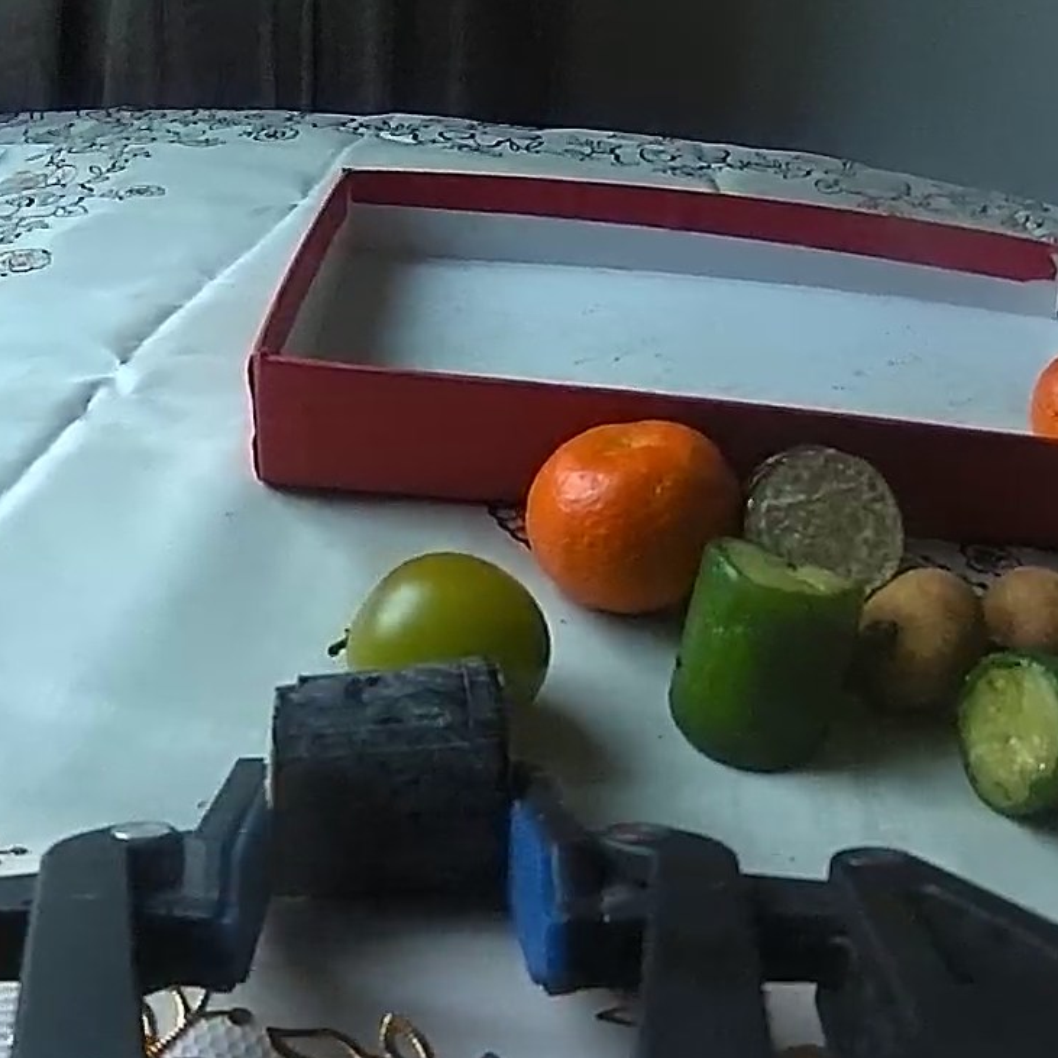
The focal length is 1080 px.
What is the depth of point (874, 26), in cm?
108.6
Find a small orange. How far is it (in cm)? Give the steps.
Position in the image: (628, 502)
Edges: (569, 597), (687, 427)
Span in the image = √((687 - 569)² + (597 - 427)²) = 207 px
Real span ≈ 4.3 cm
Depth = focal length · real span / span in the image = 1080 · 4.3 / 207 = 22.4 cm
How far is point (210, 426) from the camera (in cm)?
29.5
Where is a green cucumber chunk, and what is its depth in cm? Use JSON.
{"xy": [1047, 731], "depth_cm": 16.3}
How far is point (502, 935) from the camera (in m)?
0.150
